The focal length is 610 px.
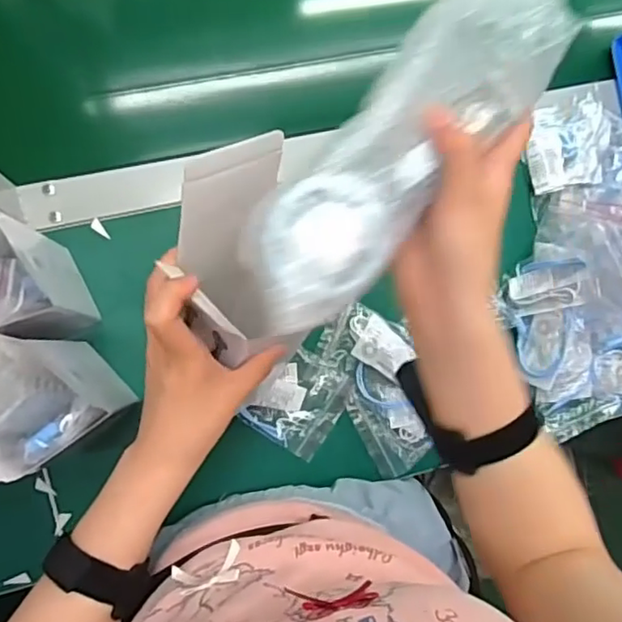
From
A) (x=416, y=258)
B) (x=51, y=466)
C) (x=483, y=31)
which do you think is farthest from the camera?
(x=51, y=466)

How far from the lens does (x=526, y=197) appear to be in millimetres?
608

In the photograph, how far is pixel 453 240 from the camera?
0.308 m

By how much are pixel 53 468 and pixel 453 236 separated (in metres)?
0.416

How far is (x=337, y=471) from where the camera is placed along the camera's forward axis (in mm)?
560

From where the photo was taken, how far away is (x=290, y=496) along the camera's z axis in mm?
471

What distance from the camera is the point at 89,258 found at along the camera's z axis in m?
0.553

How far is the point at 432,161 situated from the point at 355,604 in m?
0.215

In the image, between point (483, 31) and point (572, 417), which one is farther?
point (572, 417)

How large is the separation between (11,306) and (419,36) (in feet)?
0.917

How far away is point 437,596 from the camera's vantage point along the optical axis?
26.1 cm

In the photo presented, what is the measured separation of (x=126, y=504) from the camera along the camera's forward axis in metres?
0.363

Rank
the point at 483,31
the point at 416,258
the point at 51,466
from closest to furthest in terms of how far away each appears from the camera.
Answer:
the point at 483,31 → the point at 416,258 → the point at 51,466

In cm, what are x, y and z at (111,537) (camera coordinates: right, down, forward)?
(-11.7, 13.6, 35.6)

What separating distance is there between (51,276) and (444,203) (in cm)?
35.7

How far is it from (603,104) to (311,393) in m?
0.403

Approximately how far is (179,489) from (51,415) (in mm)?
104

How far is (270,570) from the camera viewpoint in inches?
13.47

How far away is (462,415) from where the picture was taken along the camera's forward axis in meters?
0.345

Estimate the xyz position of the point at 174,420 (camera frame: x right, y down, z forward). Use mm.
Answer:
(-82, 69, 370)

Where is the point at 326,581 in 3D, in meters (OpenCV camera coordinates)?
(0.010, 0.152, 0.326)

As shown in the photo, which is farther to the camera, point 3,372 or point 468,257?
point 3,372

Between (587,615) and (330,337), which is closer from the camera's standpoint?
(587,615)
